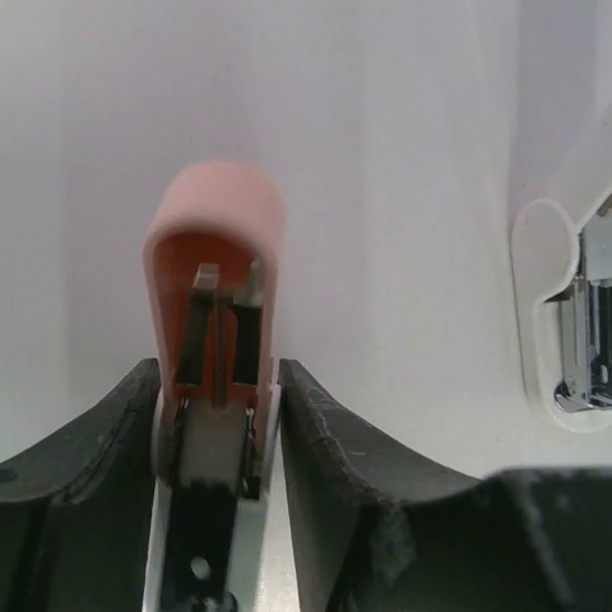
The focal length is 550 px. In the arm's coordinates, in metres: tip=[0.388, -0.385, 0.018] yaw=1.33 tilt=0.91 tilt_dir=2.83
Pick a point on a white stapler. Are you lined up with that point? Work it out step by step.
White stapler: pixel (594, 293)
Where the gripper would land, going straight down: (219, 374)
Gap right in the picture ≈ 0.096 m
Gap up in the picture ≈ 0.020 m
Picture right, in the arm's axes = (cos(yaw), sin(yaw)) = (cos(1.33), sin(1.33)) = (0.238, 0.971)
Picture up, in the arm's axes = (-sin(yaw), cos(yaw)) = (-0.971, 0.238)
Move = gap right × picture right + gap up × picture up = 0.096 × (0.238, 0.971) + 0.020 × (-0.971, 0.238) = (0.003, 0.098) m
Target = tip + move = (0.388, -0.385) + (0.003, 0.098) = (0.391, -0.287) m
Length of the move = √(0.003² + 0.098²) = 0.098 m
Lined up (within 0.02 m)? 0.098 ≥ 0.02, so no
